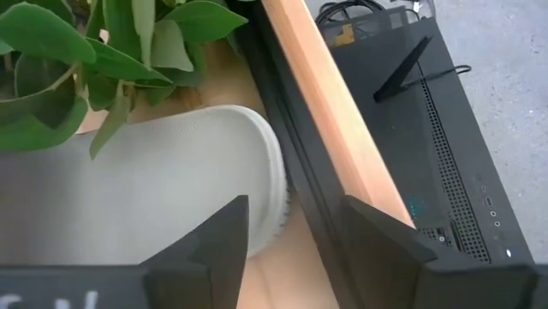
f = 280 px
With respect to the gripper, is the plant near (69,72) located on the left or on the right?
Left for the plant near (69,72).
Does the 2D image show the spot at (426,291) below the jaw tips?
Yes.
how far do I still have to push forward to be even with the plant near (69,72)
I'd say 1.3 centimetres.
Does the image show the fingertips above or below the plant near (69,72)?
In the image, the fingertips are below the plant near (69,72).
